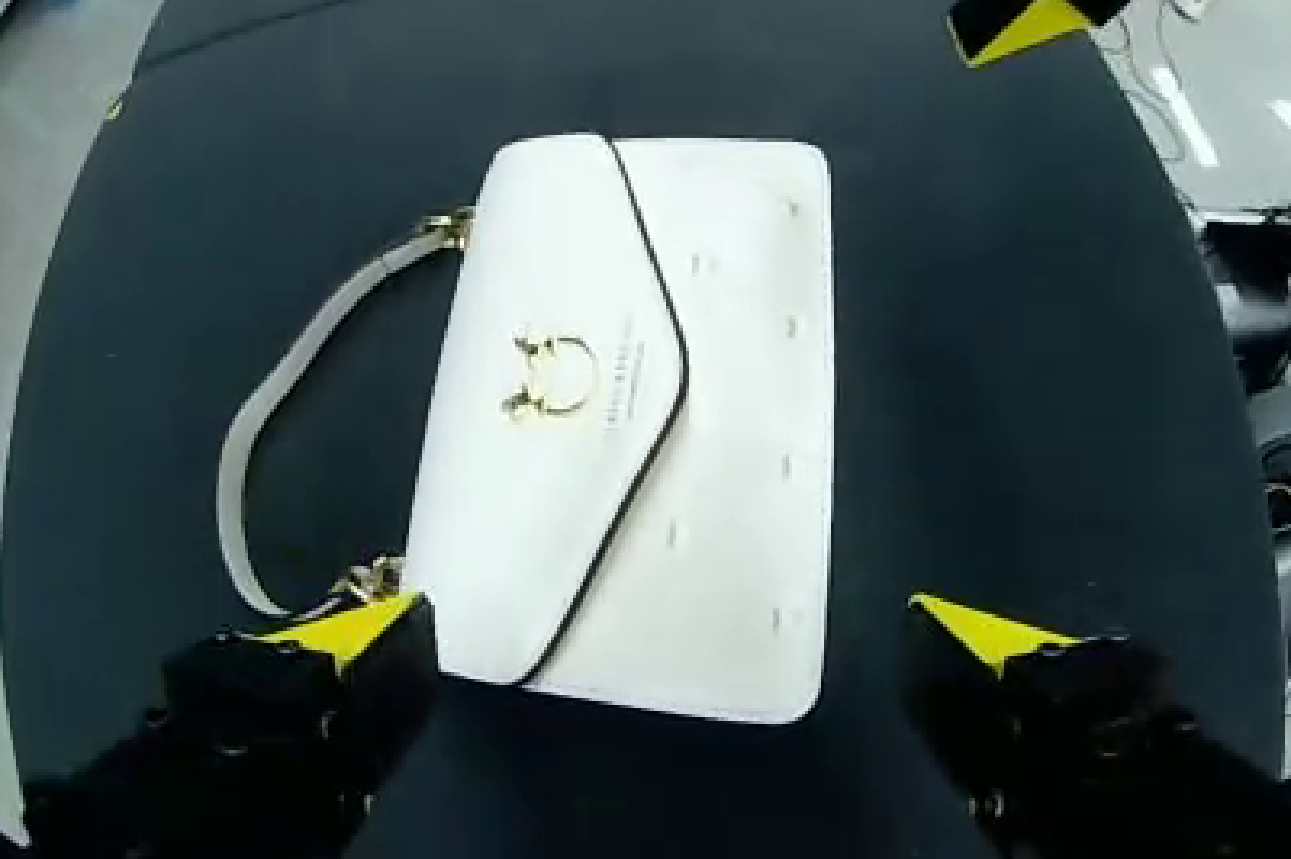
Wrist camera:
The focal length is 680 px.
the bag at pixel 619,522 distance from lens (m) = 0.201
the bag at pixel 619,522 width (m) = 0.131
